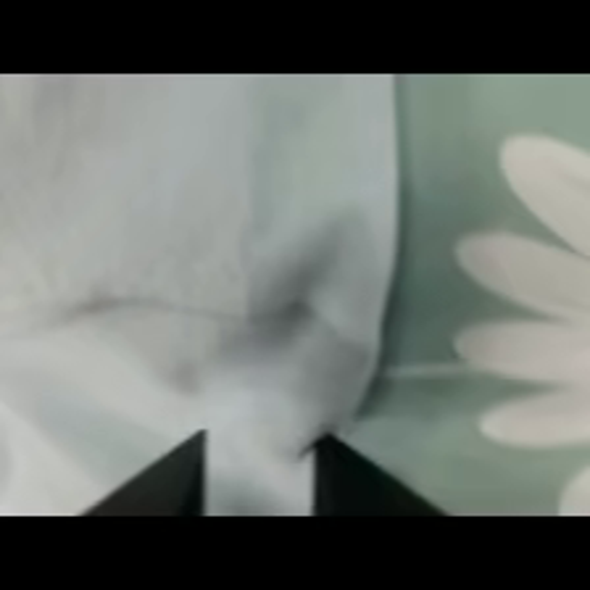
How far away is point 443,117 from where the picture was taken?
0.379ft

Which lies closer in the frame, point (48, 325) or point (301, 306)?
point (301, 306)

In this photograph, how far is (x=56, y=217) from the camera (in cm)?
17.8

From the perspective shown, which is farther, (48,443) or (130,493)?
(48,443)

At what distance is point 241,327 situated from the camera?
16.1 centimetres

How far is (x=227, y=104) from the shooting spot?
13.5 centimetres

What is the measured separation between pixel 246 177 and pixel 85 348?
3.47 inches

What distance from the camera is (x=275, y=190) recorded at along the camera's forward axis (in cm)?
14.2

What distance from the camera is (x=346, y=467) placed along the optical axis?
6.35 inches

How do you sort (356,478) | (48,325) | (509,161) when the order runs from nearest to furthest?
1. (509,161)
2. (356,478)
3. (48,325)

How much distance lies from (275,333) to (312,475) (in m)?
0.06

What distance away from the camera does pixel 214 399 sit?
0.593 feet

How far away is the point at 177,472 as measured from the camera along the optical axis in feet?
0.51

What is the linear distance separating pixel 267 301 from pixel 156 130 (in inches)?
1.96

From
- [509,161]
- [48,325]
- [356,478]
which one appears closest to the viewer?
[509,161]

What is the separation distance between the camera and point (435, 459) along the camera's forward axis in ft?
0.54

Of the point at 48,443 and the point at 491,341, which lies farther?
the point at 48,443

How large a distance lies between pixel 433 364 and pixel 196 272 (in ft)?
0.21

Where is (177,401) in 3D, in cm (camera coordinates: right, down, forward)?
(-2.4, 2.3, 18.9)

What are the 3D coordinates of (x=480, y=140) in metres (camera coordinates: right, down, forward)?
(0.043, -0.036, 0.115)

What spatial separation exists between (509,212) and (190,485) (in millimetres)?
104

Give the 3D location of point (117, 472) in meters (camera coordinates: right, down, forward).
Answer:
(-0.052, 0.054, 0.226)
